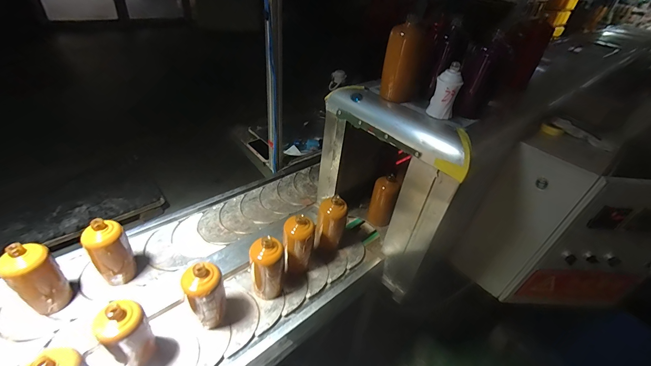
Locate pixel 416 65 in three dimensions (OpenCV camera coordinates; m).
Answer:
(0.221, -0.285, 0.737)

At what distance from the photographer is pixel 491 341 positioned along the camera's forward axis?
133.1cm

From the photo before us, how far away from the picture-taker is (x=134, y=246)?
0.859 meters

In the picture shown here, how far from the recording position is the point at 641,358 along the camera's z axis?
1070 mm

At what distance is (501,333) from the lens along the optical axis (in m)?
1.331

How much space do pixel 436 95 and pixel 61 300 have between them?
0.985 m

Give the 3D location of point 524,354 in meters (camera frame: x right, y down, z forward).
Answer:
(0.834, 0.719, 1.268)

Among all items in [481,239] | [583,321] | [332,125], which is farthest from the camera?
[583,321]

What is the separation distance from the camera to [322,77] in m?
1.612

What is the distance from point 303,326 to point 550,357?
1.139 m

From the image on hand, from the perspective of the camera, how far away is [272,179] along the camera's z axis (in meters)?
1.157

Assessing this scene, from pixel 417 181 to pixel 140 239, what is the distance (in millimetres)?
794

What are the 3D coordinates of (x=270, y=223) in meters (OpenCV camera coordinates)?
(-0.181, 0.132, 0.997)

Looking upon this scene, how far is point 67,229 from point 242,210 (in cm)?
113.9

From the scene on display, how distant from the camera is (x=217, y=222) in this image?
3.161ft

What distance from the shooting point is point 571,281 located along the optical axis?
88.9 cm

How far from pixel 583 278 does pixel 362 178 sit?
2.348 feet

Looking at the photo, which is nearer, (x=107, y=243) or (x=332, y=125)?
(x=107, y=243)

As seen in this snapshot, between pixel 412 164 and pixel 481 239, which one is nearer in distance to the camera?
pixel 412 164

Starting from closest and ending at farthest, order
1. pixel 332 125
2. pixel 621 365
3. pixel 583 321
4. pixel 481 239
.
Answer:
pixel 332 125, pixel 481 239, pixel 621 365, pixel 583 321

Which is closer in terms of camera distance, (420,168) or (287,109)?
(420,168)

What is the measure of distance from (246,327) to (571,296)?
3.222ft

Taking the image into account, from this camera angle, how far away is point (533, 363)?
1243mm
